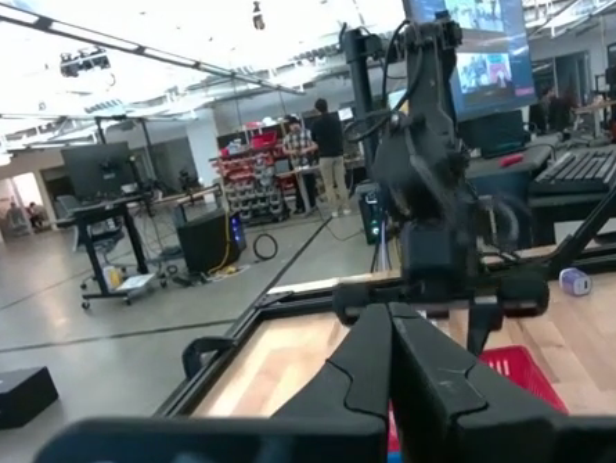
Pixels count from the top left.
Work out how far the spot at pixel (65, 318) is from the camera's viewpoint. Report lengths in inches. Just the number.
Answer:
160.7
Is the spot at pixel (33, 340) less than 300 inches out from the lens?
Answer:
Yes
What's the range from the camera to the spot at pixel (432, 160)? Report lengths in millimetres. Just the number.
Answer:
388
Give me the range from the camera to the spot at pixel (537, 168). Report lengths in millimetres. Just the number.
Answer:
986
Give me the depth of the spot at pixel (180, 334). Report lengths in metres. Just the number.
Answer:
3.128
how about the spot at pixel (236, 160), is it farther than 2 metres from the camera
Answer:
Yes
